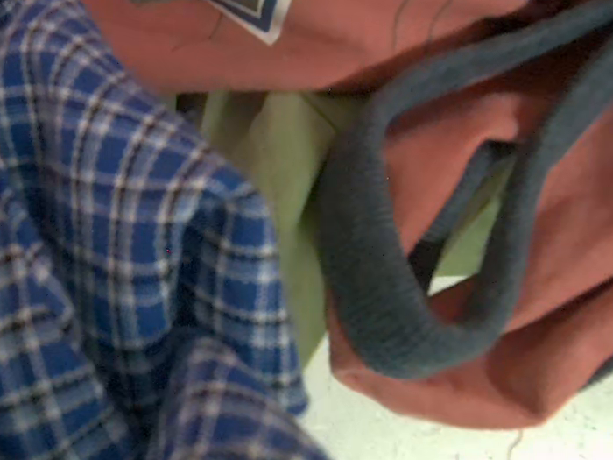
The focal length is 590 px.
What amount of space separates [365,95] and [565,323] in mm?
64

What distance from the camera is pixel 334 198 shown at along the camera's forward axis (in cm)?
12.7

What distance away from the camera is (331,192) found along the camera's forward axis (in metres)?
0.128

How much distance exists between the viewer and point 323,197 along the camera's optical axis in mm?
131

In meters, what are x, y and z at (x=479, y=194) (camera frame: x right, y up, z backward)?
(0.036, 0.007, -0.146)

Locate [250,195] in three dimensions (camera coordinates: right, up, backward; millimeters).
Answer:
(-7, 4, -70)

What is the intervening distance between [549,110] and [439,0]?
3.1 centimetres

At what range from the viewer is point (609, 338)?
0.146 metres

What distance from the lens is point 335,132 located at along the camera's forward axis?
0.139m

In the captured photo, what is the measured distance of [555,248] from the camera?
0.470 feet

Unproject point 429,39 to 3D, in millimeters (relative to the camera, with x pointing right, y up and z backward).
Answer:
(25, 39, -141)

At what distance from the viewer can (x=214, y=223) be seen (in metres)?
0.069

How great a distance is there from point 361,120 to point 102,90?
71mm

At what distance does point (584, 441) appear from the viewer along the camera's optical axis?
0.713ft

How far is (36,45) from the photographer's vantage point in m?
0.068
